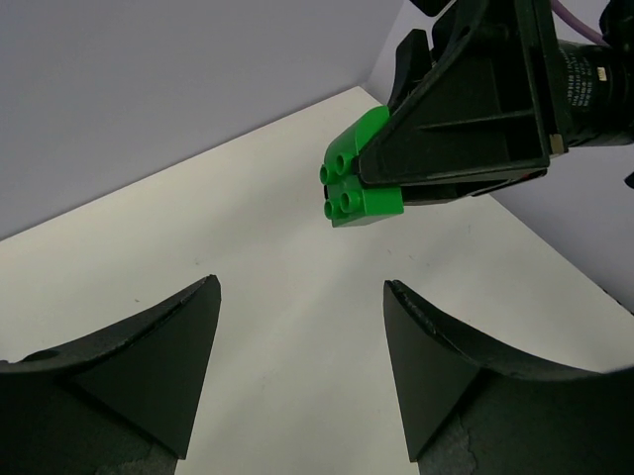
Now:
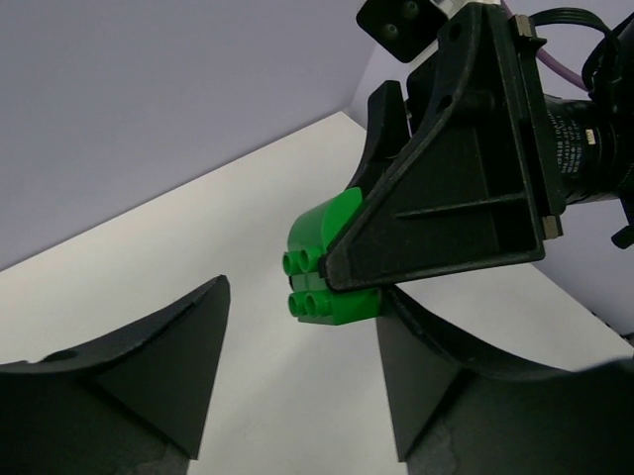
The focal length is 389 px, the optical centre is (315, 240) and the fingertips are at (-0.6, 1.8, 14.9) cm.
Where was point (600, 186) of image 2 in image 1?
[611, 124]
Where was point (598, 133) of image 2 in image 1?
[610, 70]
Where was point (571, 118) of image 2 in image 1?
[583, 56]
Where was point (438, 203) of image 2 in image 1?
[456, 118]
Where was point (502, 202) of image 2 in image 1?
[513, 117]
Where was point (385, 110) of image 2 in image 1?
[412, 55]
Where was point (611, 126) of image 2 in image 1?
[623, 65]
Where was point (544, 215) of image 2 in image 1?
[551, 133]
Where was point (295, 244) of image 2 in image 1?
[331, 160]
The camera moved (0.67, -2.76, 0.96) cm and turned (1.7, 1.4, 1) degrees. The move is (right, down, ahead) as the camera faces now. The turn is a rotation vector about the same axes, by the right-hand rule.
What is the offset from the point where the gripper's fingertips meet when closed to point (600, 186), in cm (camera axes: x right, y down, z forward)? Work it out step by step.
Match in image 1: (611, 124)
Lens distortion: small
Corrected for the turn = (611, 124) rotated by (-1.7, -1.4, -1) degrees = (592, 133)
Parallax in y = 133 − 186 = -53 px
Pixels from centre = 133 − 240 = -107 px
Depth = (focal length × move down − pixels from centre × move ahead) / parallax = (389 × (-2.76) − (-107) × 0.96) / (-53) = (-1073.64 − (-102.72)) / (-53) = -970.92 / (-53) = 18.3 cm
Right of the camera ≈ 13.6 cm
Down from the camera ≈ -2.5 cm
Offset = (right, down, depth) − fingertips = (13.6, -2.5, 18.3) − (-0.6, 1.8, 14.9) = (14.2, -4.3, 3.4) cm
Would the fingertips close on that exact spot? no
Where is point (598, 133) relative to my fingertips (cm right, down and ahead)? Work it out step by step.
Match in image 1: (610, 70)
Lens distortion: small
Corrected for the turn = (610, 70) rotated by (-1.7, -1.4, -1) degrees = (589, 82)
Parallax in y = 82 − 133 = -51 px
Pixels from centre = 82 − 240 = -158 px
Depth = (focal length × move down − pixels from centre × move ahead) / parallax = (389 × (-2.76) − (-158) × 0.96) / (-51) = (-1073.64 − (-151.68)) / (-51) = -921.96 / (-51) = 18.1 cm
Right of the camera ≈ 13.4 cm
Down from the camera ≈ -5.0 cm
Offset = (right, down, depth) − fingertips = (13.4, -5.0, 18.1) − (-0.6, 1.8, 14.9) = (14.0, -6.8, 3.2) cm
Would the fingertips close on that exact spot? no
